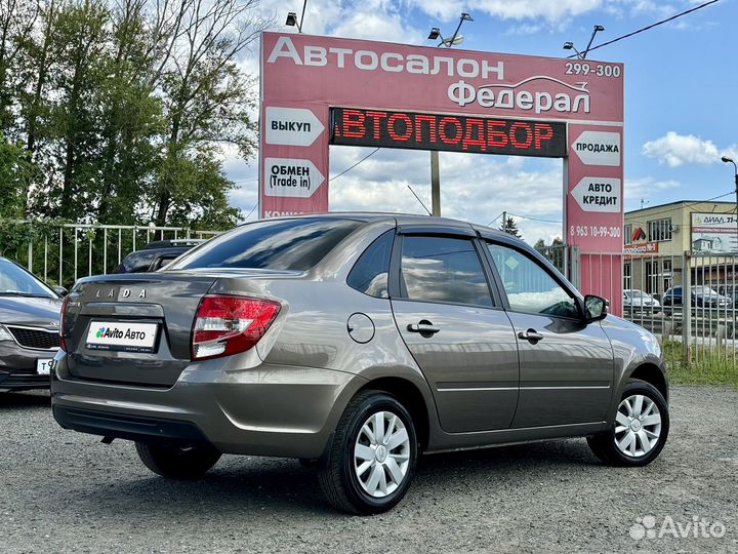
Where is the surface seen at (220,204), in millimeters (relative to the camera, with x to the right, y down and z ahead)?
(-5695, -2779, 35719)

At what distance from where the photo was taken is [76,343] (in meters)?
5.01

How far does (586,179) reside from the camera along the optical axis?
53.6 ft

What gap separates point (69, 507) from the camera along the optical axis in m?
5.10

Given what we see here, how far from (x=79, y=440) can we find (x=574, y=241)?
433 inches

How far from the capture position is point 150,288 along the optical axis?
474 centimetres

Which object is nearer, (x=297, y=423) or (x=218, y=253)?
(x=297, y=423)

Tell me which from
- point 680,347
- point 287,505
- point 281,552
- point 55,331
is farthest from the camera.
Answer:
point 680,347

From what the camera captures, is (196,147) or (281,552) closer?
(281,552)

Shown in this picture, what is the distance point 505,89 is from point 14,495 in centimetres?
1216

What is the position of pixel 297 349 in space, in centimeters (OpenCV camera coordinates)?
(-35, 36, 457)

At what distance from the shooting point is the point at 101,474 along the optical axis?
602 centimetres

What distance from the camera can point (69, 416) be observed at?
4.91 metres

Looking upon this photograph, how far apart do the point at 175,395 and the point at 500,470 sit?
271 cm

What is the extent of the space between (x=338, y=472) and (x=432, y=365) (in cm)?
83

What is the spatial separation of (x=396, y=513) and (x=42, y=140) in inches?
1222

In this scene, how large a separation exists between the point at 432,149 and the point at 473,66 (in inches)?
73.5

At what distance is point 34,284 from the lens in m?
10.2

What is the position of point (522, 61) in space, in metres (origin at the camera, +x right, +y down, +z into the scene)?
(2.65, -3.74, 16.09)

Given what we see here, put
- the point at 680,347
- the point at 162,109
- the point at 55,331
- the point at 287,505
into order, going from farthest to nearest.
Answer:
the point at 162,109 → the point at 680,347 → the point at 55,331 → the point at 287,505

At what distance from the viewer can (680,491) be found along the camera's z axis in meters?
5.71

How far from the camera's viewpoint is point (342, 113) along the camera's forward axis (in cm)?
1494

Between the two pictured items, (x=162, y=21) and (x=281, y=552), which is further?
(x=162, y=21)
